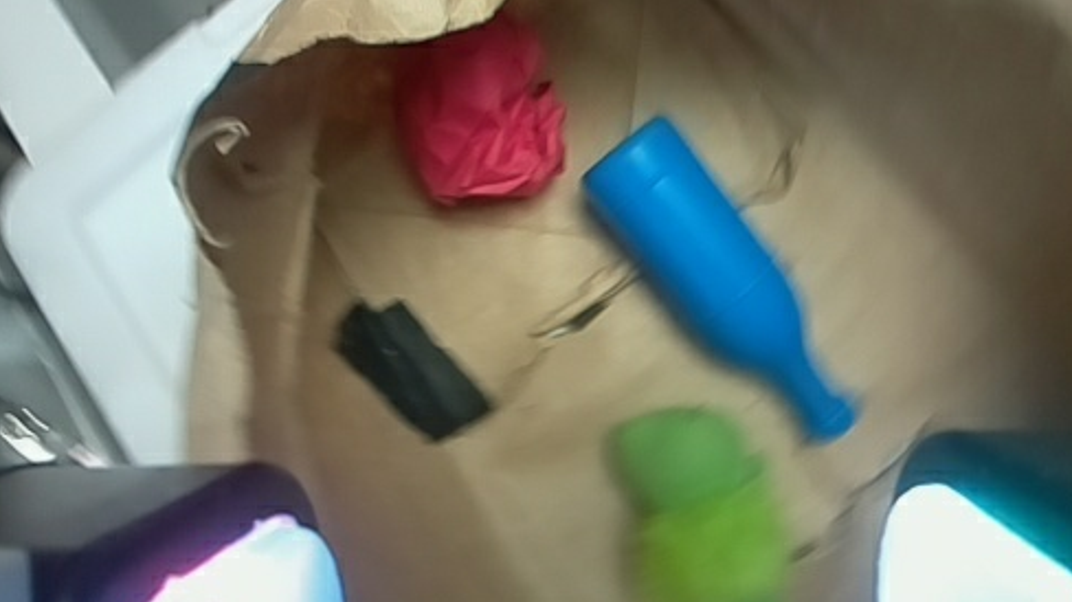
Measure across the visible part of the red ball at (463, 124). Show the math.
Real span ≈ 5.1 cm
Endpoints: (401, 147), (554, 92)
Apparent span = √((554 - 401)² + (147 - 92)²) = 163 px
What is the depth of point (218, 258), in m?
0.115
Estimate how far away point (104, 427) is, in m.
0.247
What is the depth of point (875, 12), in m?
0.221
